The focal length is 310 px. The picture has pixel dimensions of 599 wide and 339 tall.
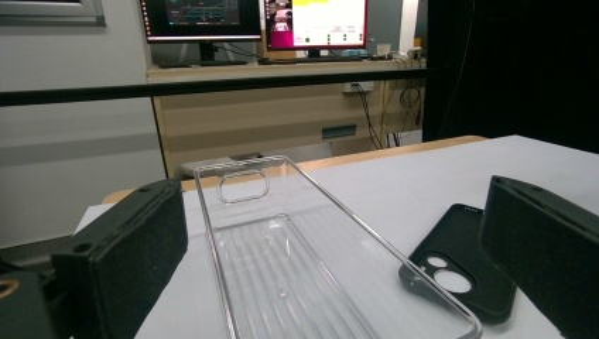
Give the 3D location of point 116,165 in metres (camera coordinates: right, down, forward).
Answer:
(-0.787, -0.014, 1.303)

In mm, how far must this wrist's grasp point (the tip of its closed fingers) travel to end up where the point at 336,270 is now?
182

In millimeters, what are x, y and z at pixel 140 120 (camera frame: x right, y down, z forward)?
(-675, -205, 1286)

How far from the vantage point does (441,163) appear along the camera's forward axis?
513mm

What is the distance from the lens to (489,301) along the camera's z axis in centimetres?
23.2

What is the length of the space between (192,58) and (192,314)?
2.006 metres

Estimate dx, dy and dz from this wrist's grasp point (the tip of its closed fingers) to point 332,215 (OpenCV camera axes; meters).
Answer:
(0.029, 0.047, 0.251)

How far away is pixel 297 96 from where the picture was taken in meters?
1.537

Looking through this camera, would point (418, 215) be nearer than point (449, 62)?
Yes

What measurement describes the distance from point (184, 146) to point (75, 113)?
429mm

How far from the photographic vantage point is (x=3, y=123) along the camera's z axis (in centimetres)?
111.9

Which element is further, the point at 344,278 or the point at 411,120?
the point at 411,120

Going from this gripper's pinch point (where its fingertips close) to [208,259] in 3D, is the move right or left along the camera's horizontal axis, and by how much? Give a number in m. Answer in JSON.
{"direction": "left", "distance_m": 0.099}

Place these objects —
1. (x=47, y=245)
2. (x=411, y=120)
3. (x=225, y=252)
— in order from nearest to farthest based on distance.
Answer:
(x=225, y=252) < (x=47, y=245) < (x=411, y=120)

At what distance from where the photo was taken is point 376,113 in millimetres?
1726

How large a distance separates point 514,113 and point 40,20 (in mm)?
1839

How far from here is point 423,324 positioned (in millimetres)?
219

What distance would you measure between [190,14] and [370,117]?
110.5 cm

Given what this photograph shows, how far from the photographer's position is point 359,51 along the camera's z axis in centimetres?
194.4

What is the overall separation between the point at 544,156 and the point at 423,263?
16.43 inches

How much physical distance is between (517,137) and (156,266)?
0.743m

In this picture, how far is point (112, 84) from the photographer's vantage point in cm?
119.6

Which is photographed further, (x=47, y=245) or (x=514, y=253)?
(x=47, y=245)

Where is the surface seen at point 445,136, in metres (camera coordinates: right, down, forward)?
(0.726, -0.165, 1.528)

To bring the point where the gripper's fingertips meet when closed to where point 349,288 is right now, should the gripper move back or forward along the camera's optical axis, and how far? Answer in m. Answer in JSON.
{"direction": "forward", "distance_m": 0.139}

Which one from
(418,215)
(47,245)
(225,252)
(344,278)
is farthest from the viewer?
(47,245)

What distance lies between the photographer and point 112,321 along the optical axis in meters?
0.059
